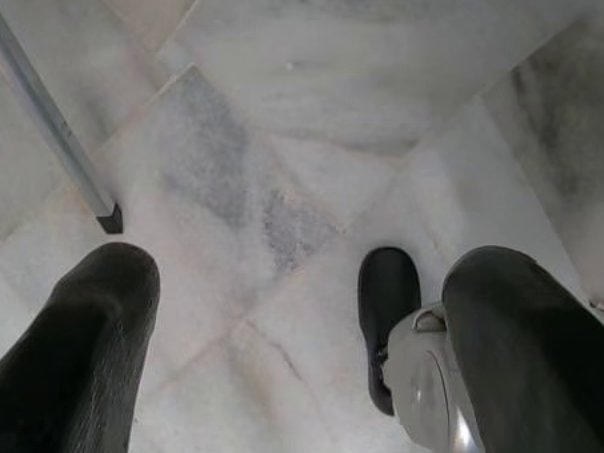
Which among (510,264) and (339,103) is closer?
(510,264)

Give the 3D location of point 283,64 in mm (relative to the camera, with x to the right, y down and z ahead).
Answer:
(-21, -182, 619)

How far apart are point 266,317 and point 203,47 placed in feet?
1.050

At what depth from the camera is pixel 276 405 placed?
632mm

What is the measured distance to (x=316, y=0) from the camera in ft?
2.019

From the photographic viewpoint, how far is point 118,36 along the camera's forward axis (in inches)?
24.40

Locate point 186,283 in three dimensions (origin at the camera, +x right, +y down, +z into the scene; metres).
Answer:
(-0.137, 0.068, 0.633)

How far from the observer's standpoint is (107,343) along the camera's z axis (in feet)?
0.228

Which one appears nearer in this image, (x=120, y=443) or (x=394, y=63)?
(x=120, y=443)

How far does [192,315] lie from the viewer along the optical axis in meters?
0.634

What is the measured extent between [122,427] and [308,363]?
1.866 feet

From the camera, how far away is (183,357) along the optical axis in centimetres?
63.6

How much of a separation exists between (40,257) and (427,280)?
18.24 inches

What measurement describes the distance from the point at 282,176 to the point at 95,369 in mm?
568

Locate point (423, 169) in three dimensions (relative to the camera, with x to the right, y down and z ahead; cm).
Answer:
(13.7, -6.3, 62.5)

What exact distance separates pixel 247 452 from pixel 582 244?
45.4 cm

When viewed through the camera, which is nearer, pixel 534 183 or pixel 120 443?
pixel 120 443

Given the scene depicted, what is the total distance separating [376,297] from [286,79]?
26.6cm

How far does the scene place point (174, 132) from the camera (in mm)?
625

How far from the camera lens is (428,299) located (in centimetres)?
62.7

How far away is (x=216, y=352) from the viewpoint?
63.4cm
